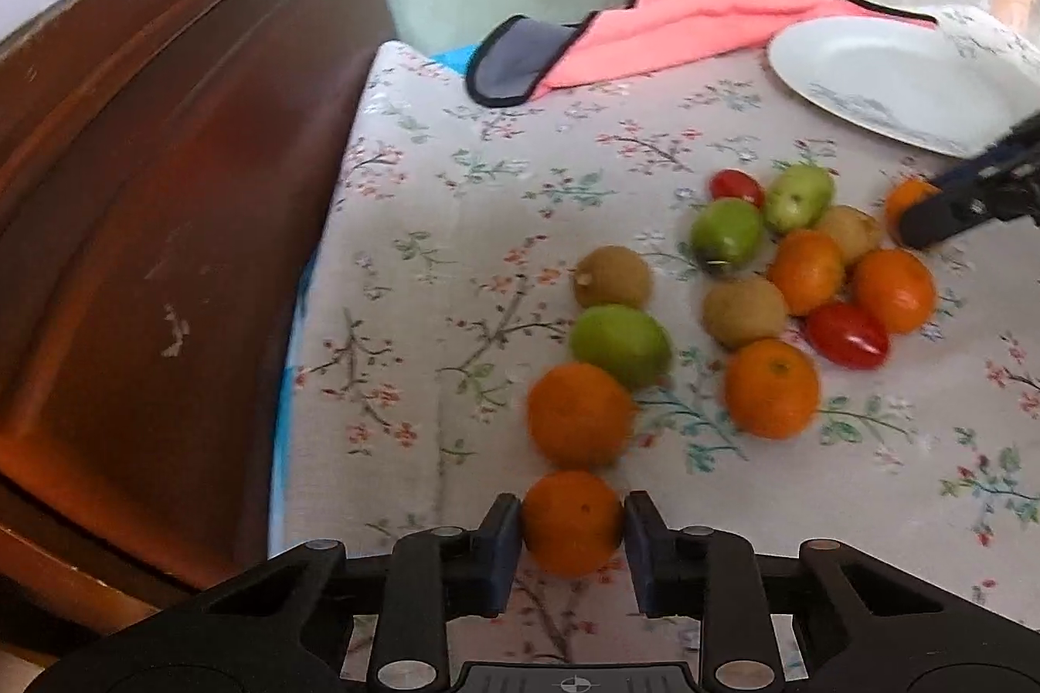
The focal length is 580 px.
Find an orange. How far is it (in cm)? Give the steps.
Location: (572, 521)
Endpoints: (572, 470), (572, 579)
Apparent size = 579 - 470 = 109 px
Physical size ≈ 2.8 cm
Distance from the camera = focal length * physical size / apparent size = 580 * 2.8 / 109 = 14.9 cm
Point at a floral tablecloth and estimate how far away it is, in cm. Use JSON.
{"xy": [1000, 452], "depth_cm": 16.4}
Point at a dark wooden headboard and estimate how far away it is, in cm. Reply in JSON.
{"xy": [128, 159], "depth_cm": 12.0}
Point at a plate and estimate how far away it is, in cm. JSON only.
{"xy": [900, 73], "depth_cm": 31.2}
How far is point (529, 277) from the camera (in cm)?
24.2
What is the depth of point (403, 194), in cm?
26.5
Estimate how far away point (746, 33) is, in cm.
35.0
